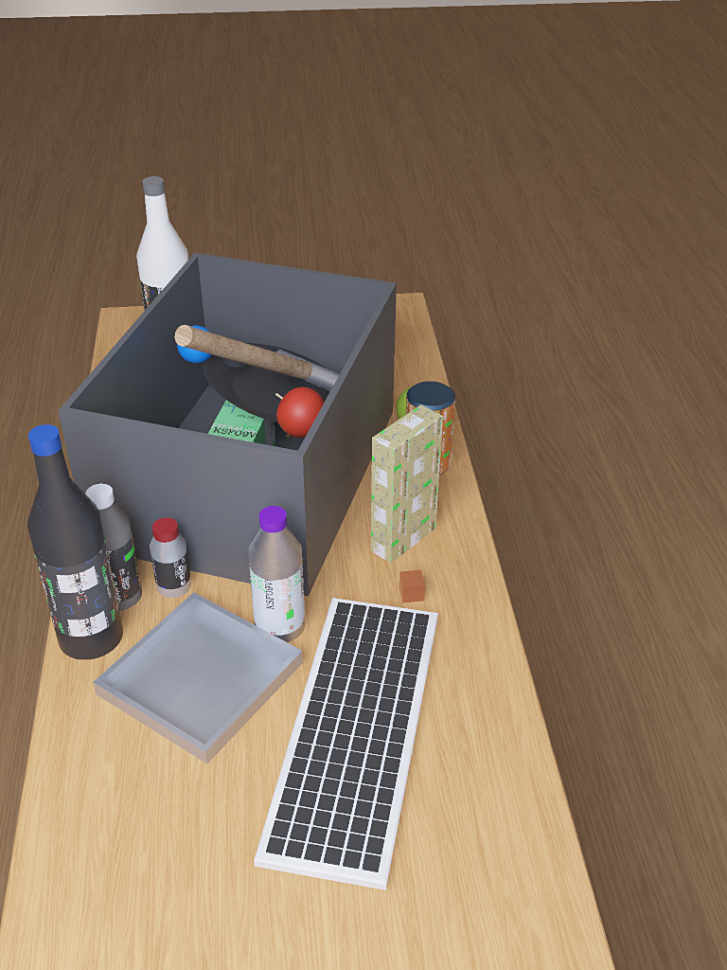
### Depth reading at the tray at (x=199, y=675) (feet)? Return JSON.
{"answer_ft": 4.0}

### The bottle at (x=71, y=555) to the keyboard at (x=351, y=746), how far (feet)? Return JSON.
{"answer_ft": 1.2}

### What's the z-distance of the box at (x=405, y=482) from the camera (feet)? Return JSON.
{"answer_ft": 4.3}

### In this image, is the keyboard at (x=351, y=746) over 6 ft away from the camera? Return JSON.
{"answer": false}

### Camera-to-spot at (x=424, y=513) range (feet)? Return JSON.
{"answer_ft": 4.5}

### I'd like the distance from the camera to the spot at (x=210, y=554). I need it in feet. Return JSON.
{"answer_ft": 4.4}

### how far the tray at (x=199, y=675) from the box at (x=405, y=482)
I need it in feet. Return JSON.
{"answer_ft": 1.1}

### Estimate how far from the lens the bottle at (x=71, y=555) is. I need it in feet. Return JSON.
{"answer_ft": 3.8}

